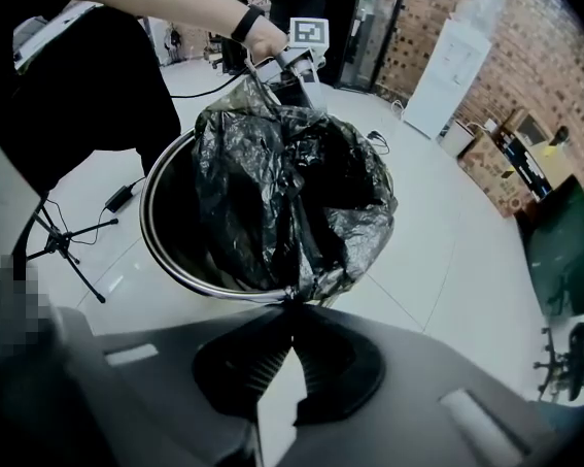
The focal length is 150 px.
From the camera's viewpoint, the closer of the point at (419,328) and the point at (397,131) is the point at (419,328).
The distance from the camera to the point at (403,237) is forty-six centimetres.
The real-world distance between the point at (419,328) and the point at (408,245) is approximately twenty-six centimetres.
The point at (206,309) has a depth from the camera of thirty-four centimetres.
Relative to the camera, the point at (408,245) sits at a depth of forty-five centimetres.
